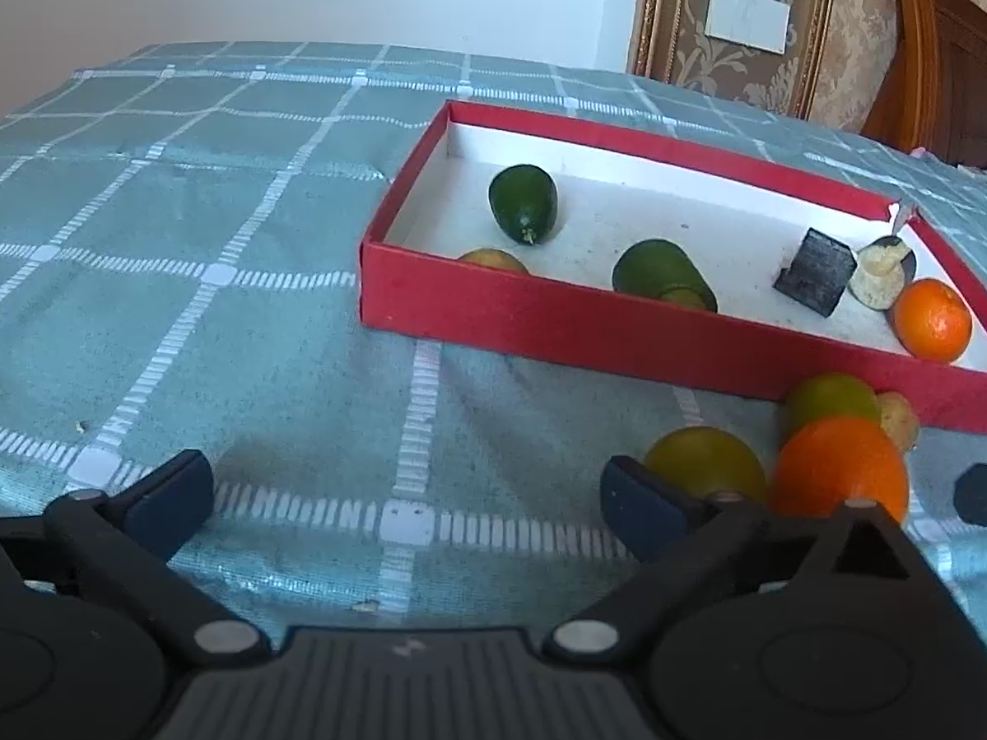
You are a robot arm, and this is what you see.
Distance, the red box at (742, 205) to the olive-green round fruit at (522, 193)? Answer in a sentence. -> The Euclidean distance from the red box at (742, 205) to the olive-green round fruit at (522, 193) measures 171 millimetres.
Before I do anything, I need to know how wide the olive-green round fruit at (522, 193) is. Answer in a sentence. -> In reality, the olive-green round fruit at (522, 193) is 30 millimetres wide.
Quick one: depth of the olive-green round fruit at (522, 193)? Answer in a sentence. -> From the viewpoint of this photo, the olive-green round fruit at (522, 193) is 261 millimetres away.
